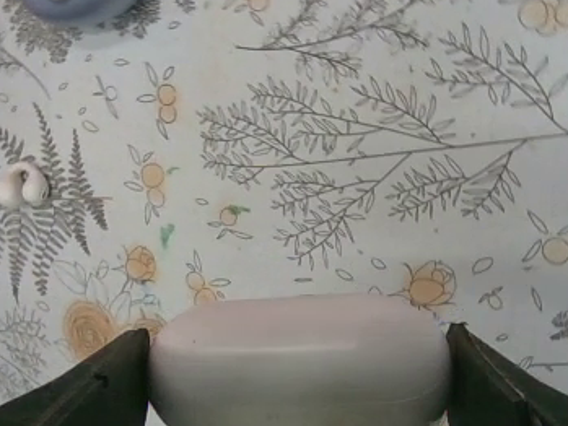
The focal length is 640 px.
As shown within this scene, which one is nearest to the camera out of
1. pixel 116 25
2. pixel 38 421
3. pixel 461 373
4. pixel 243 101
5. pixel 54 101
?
pixel 38 421

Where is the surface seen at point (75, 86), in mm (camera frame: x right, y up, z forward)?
(-96, 58, 305)

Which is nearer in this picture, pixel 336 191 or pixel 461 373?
pixel 461 373

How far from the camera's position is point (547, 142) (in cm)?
20.8

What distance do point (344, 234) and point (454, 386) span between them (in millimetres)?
117

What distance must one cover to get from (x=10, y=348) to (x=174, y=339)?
27.5 centimetres

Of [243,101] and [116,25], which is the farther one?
[116,25]

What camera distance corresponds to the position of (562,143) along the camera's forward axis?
0.675ft

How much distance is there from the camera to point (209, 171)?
27.5 cm

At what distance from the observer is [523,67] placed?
0.208 metres

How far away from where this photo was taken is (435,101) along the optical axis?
22.4 centimetres

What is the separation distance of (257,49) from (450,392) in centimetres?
16.6

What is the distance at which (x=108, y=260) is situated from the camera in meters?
0.314

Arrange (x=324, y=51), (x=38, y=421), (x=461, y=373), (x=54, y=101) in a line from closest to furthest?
(x=38, y=421)
(x=461, y=373)
(x=324, y=51)
(x=54, y=101)

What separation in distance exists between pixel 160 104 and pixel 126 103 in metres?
0.019

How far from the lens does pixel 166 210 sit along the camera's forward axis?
0.953 ft

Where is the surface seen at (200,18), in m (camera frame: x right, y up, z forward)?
(-0.033, 0.078, 0.265)

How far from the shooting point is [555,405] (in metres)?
0.095

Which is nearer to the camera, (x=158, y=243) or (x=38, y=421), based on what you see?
(x=38, y=421)

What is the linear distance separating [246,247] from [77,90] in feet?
0.367

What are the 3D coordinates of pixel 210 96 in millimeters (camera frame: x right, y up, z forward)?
(-30, 47, 269)

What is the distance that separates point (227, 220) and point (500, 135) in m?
0.118

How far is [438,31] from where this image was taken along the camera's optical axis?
0.220m
